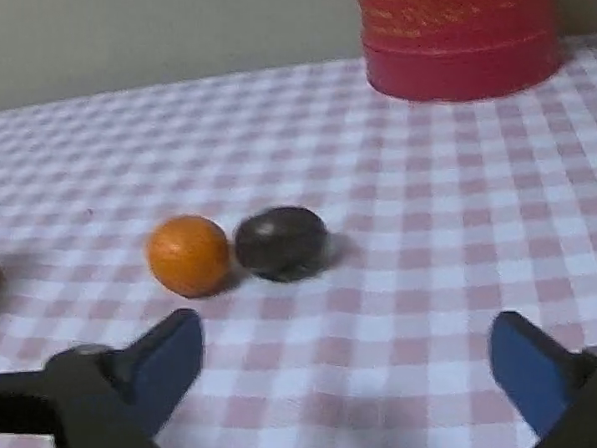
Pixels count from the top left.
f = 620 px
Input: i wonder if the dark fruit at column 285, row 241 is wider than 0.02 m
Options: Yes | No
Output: Yes
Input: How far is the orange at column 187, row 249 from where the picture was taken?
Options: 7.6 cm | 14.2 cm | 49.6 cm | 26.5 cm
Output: 26.5 cm
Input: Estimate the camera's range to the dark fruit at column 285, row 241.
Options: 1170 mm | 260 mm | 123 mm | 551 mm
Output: 260 mm
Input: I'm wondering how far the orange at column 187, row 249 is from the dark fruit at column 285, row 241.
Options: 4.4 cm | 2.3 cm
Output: 4.4 cm
